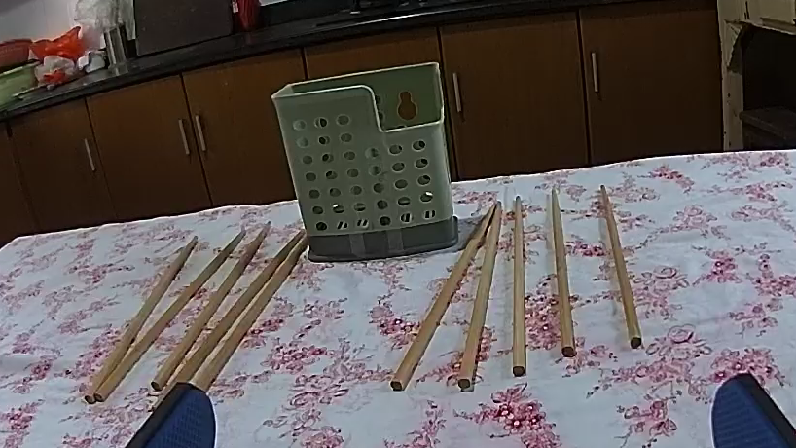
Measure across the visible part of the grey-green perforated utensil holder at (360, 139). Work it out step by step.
True span: about 12.3 cm
Edges: (293, 176), (446, 154)
Apparent span = sqrt((446 - 293)^2 + (176 - 154)^2) = 155 px
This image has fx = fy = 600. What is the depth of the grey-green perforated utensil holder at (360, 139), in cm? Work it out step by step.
Depth = focal length * true span / apparent span = 600 * 12.3 / 155 = 47.6 cm
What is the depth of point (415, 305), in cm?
40.7
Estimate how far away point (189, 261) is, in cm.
52.5
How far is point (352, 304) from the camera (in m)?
0.417
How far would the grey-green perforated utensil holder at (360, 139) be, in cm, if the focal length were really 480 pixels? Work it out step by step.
Depth = focal length * true span / apparent span = 480 * 12.3 / 155 = 38.1 cm
